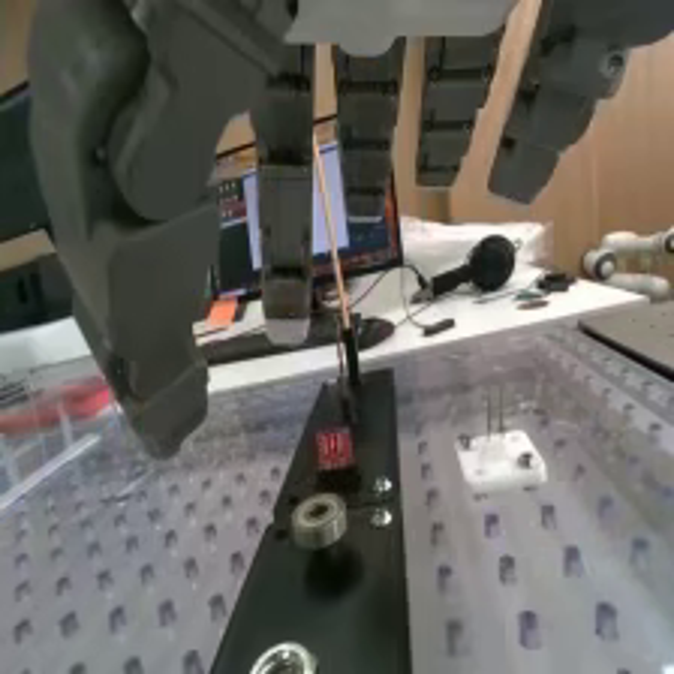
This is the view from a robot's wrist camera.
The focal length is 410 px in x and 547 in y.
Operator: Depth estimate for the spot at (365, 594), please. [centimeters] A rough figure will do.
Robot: 15 cm
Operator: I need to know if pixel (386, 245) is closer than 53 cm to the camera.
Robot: nope
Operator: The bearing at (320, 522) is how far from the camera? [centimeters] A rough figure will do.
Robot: 17 cm
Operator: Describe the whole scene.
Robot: A dark grey robotic hand hangs over a surface with rows of small slots, where a long black plate holds small metal ring-shaped parts and a red piece. A white block with two thin upright pins sits to the right. Behind is a white desk with a monitor and other items, in front of a light brown wall.
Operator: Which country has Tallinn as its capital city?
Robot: Tallinn is the capital of Estonia.
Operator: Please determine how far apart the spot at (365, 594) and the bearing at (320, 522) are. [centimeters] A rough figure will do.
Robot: 3 cm
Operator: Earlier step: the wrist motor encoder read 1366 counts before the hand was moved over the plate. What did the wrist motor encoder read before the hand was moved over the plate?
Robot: 1366 counts
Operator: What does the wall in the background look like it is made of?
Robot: It looks like it is made of light brown wood or a wood-effect panel.
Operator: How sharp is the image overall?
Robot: Slightly blurry and low in resolution.
